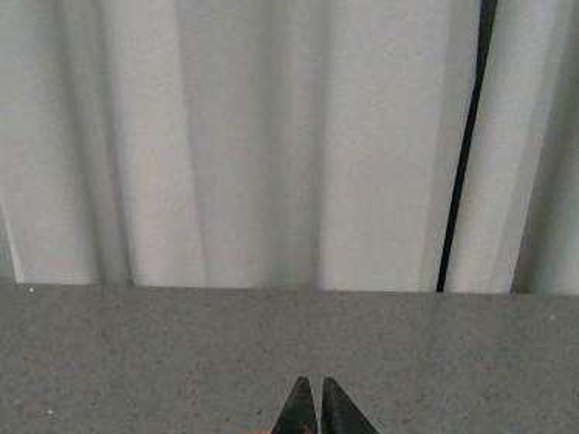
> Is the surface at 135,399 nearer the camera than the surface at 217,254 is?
Yes.
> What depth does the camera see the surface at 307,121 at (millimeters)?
579 mm.
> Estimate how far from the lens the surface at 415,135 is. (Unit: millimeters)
557 mm.
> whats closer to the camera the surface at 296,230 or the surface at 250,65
The surface at 250,65.
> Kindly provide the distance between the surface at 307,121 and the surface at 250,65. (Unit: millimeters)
77 mm.
